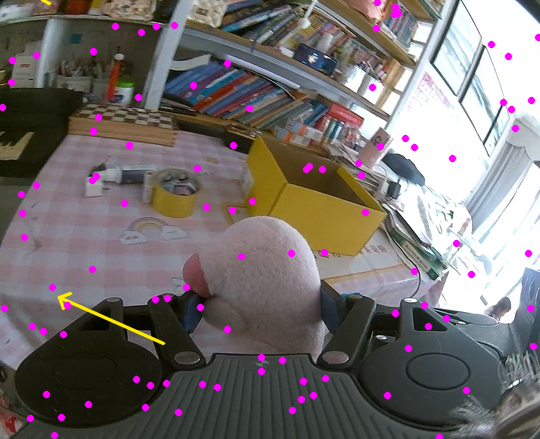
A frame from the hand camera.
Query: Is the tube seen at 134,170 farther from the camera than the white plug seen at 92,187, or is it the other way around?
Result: tube
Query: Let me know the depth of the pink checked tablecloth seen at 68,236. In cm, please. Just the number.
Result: 26.4
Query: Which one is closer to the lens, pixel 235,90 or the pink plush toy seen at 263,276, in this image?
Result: pink plush toy seen at 263,276
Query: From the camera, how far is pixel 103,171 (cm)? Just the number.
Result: 36.3
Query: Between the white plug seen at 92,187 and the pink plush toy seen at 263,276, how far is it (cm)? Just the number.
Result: 35.1
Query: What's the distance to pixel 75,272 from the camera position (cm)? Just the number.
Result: 23.5
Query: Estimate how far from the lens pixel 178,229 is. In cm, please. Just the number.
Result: 36.9
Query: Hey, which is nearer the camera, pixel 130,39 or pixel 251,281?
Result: pixel 251,281
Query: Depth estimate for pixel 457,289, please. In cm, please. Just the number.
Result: 157.4
